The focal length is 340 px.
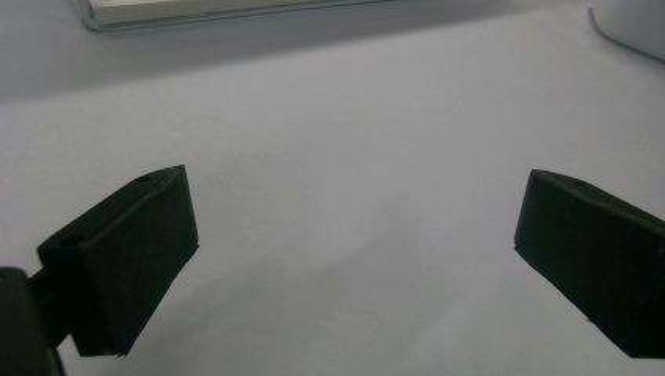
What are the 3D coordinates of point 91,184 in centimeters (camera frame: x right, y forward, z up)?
(-9.4, 13.2, 0.2)

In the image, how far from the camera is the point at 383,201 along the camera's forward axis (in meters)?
0.162

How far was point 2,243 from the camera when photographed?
0.112 meters

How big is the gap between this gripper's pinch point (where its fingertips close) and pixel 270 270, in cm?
4.7

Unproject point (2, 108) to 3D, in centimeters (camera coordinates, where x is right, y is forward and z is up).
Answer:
(-13.9, 14.3, 3.3)

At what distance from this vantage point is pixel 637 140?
0.826 feet

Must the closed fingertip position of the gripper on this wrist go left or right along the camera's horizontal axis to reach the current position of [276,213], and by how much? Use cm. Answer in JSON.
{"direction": "left", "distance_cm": 3.3}

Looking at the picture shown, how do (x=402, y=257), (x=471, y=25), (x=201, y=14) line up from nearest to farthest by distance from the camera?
(x=402, y=257)
(x=201, y=14)
(x=471, y=25)

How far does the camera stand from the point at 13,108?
0.471 feet

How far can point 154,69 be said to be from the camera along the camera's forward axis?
0.178 metres

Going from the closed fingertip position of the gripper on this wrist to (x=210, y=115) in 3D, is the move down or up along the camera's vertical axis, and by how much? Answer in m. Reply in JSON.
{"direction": "up", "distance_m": 0.038}

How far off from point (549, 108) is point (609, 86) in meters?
0.097

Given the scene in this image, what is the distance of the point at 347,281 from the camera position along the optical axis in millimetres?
133

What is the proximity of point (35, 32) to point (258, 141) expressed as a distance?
0.129m

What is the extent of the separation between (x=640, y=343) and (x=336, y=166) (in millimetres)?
124

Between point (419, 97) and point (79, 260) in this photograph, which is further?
point (419, 97)

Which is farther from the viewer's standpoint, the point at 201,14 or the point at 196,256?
the point at 201,14

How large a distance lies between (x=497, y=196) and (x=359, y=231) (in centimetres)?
8.5

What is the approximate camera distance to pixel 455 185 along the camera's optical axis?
179mm

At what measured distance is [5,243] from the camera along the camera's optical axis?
4.43 inches

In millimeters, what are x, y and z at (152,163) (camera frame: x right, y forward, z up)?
(-76, 144, 10)

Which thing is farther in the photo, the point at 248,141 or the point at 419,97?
the point at 419,97

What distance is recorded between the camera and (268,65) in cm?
20.3

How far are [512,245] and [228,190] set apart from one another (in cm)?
13.5

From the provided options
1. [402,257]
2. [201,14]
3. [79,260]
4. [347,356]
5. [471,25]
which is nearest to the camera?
[79,260]

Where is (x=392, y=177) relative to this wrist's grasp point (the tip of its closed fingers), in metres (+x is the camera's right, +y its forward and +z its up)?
(0.020, 0.060, 0.007)

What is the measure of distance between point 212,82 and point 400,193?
0.116 m
